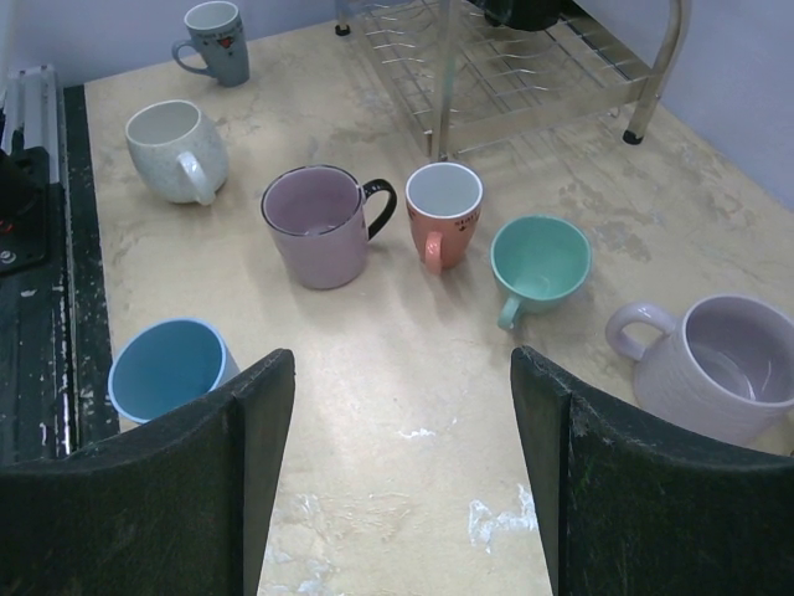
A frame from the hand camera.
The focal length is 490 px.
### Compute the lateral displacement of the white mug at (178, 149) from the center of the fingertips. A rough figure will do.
Left by 0.23 metres.

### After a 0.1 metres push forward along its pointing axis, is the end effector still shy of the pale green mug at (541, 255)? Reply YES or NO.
YES.

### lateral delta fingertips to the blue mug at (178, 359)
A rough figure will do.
Left by 0.17 metres.

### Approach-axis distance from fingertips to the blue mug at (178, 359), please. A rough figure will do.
0.12 metres.

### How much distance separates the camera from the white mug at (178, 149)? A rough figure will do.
0.49 metres.

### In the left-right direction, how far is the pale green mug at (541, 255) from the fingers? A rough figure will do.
Right by 0.13 metres.

